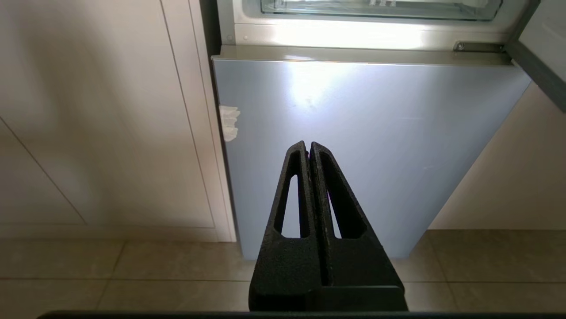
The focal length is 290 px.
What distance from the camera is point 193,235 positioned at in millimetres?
1068

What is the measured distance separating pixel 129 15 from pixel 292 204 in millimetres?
568

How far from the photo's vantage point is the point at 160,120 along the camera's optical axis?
0.704m

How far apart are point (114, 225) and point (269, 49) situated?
86.4cm

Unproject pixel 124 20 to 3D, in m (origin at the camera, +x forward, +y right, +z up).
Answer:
(0.541, -0.297, 0.258)

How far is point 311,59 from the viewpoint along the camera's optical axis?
52.2 cm

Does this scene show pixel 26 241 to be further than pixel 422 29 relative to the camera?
Yes

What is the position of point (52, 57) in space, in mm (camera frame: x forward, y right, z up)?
(587, -470, 204)

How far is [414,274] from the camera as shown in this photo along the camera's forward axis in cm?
102.7

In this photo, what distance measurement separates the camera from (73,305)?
0.921 metres

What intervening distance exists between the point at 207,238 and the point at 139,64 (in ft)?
2.256

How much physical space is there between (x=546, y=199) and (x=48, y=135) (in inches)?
59.69

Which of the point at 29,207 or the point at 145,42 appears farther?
the point at 29,207

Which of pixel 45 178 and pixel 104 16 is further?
pixel 45 178

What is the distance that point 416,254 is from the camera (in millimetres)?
1081

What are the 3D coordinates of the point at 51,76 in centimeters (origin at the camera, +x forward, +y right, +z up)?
(61.7, -49.7, 17.3)

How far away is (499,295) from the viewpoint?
0.981 metres

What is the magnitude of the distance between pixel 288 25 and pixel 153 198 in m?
0.677

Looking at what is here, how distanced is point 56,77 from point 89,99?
0.070 m

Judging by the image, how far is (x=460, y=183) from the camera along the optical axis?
89.7cm

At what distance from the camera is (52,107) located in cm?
67.0
